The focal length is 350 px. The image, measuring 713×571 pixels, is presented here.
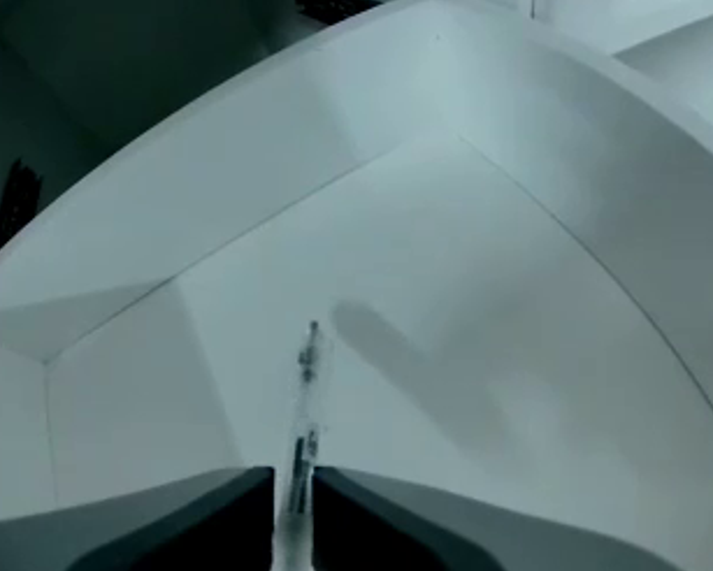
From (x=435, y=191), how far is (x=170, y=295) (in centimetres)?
15.8

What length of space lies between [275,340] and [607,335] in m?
0.145

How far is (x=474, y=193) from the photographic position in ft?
0.576

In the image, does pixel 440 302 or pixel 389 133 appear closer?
pixel 440 302

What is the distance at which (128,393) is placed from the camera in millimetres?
164

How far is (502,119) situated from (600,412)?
0.436 ft

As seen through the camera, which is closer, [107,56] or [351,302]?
[351,302]

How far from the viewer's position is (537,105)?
133 millimetres

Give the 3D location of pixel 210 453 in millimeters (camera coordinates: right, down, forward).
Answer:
(-66, 79, 142)

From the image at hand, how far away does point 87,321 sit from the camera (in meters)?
0.178

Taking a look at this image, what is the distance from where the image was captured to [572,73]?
10.9 cm

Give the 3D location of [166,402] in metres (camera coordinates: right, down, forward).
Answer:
(-0.097, 0.061, 0.158)

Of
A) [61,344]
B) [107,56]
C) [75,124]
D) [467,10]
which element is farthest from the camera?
[75,124]

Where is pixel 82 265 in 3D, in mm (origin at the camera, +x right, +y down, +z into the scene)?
(-143, -12, 151)

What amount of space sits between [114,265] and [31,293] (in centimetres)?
5.3

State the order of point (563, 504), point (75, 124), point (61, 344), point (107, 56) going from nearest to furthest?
point (563, 504) < point (61, 344) < point (107, 56) < point (75, 124)

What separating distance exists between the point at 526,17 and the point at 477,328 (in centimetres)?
12.9

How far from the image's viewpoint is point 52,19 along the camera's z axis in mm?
313

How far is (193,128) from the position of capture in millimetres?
135

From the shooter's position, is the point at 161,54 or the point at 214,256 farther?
the point at 161,54

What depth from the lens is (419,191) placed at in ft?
0.599

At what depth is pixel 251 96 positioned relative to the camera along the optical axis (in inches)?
5.43

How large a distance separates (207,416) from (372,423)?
0.079 meters
